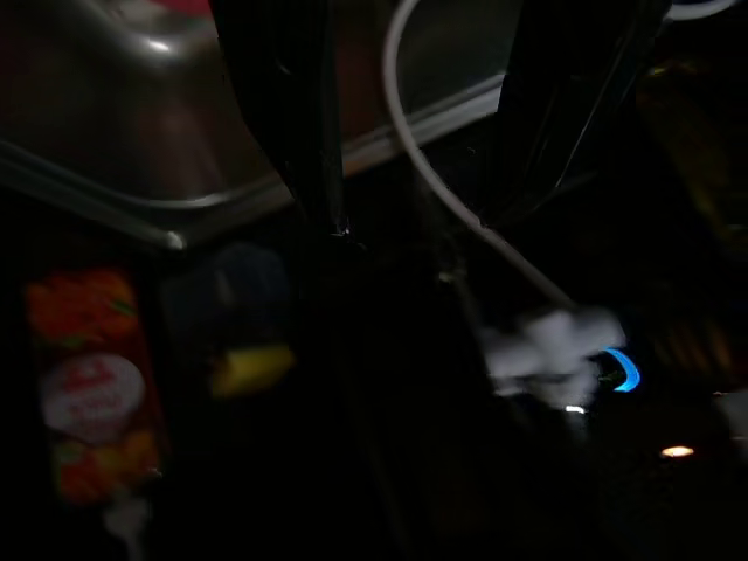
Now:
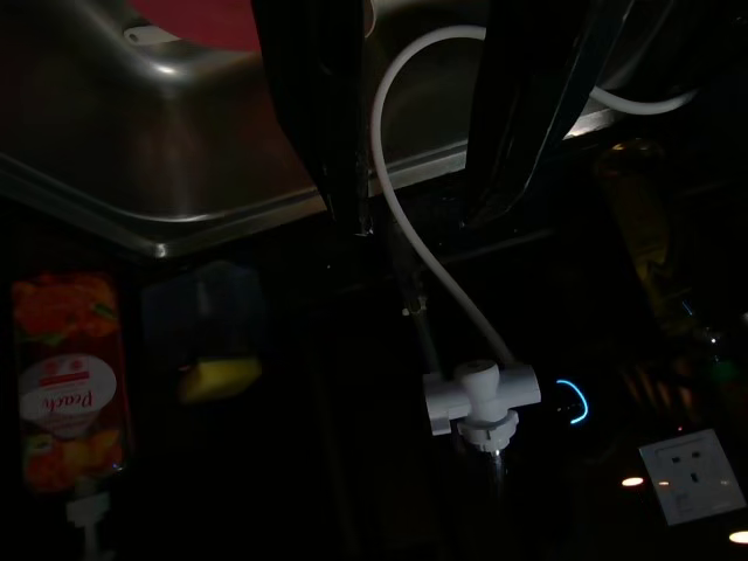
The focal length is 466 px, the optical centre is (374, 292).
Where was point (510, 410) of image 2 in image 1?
[582, 360]
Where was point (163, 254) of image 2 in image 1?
[175, 243]
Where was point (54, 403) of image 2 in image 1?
[80, 408]
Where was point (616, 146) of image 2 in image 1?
[656, 68]
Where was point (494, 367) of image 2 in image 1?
[560, 312]
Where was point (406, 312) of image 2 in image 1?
[443, 276]
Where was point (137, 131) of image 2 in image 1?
[135, 112]
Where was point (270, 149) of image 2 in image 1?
hidden
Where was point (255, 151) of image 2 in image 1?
hidden
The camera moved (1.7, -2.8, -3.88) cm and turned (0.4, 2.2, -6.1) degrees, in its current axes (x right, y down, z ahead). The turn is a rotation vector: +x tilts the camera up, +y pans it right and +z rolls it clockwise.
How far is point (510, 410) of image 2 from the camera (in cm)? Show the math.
Same point in image 1: (582, 360)
Lens distortion: small
Corrected for the turn = (582, 360) rotated by (-0.4, -2.2, 6.1) degrees = (553, 383)
Parallax in x = 553 - 510 = 43 px
Pixels from centre = 553 - 374 = 179 px
Depth = (focal length × move right - pixels from centre × move ahead) / parallax = (466 × 1.7 - 179 × (-3.88)) / 43 = (792.2 - (-694.52)) / 43 = 1486.72 / 43 = 34.6 cm
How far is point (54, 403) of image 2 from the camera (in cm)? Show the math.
Same point in image 1: (80, 408)
Lens distortion: small
Corrected for the turn = (80, 408) rotated by (-0.4, -2.2, 6.1) degrees = (43, 381)
Parallax in y = 381 - 403 = -22 px
Pixels from centre = 381 - 292 = 89 px
Depth = (focal length × move down - pixels from centre × move ahead) / parallax = (466 × (-2.8) - 89 × (-3.88)) / (-22) = (-1304.8 - (-345.32)) / (-22) = -959.48 / (-22) = 43.6 cm
